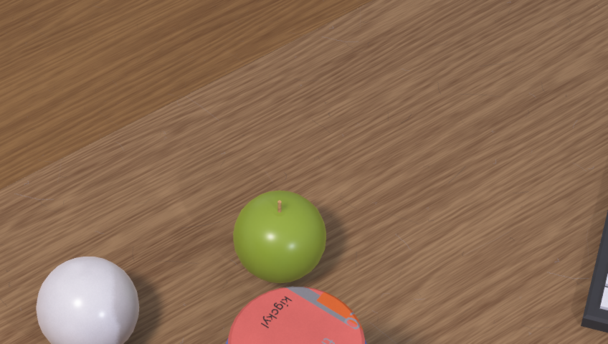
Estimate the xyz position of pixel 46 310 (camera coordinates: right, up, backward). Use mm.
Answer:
(-164, -89, -1047)

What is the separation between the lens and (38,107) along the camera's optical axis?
2195mm

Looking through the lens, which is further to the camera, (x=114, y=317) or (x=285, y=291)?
(x=114, y=317)

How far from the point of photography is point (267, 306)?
0.965 metres

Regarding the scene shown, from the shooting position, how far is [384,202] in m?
1.168

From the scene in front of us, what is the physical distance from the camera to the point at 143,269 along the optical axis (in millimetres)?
1131

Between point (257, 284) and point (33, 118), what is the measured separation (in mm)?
1118

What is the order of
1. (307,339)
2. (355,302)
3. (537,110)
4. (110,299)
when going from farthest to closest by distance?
(537,110), (355,302), (110,299), (307,339)

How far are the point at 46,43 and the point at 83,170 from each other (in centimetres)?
111.4

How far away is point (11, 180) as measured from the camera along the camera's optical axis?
211.7 cm

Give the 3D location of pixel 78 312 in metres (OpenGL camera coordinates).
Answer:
(-0.143, -0.089, -1.038)

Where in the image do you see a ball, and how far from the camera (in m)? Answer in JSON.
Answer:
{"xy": [87, 303], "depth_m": 1.038}

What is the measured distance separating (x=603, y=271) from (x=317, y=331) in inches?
10.05

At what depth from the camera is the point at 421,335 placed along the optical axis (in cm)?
109.9

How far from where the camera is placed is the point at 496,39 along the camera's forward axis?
1.267 meters

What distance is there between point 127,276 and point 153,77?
1180mm

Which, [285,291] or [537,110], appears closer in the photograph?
[285,291]

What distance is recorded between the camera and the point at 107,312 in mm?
1042
